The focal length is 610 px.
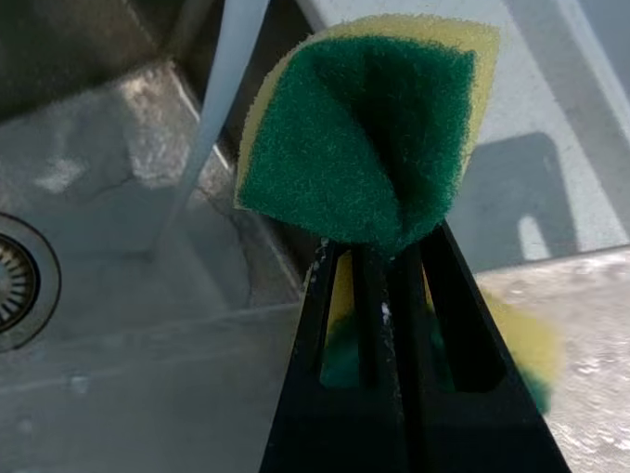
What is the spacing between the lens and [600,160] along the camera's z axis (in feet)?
1.606

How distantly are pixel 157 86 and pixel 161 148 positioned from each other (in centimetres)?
6.1

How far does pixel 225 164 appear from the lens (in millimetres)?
612

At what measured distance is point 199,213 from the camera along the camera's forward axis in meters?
0.591

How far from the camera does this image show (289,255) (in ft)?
1.969

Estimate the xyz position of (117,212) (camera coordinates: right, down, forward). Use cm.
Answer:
(-18.3, -2.2, 56.2)

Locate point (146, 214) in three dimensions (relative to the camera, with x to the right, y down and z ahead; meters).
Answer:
(-0.159, -0.021, 0.571)

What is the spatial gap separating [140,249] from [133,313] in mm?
59

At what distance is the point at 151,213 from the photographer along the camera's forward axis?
1.882 ft

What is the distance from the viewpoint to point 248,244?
60.1 cm

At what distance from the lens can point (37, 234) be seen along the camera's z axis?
0.530m

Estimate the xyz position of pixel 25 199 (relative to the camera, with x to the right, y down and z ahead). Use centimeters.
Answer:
(-25.3, -3.3, 53.2)

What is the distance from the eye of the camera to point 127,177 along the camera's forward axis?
1.871 ft

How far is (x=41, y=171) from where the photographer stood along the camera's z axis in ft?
1.774
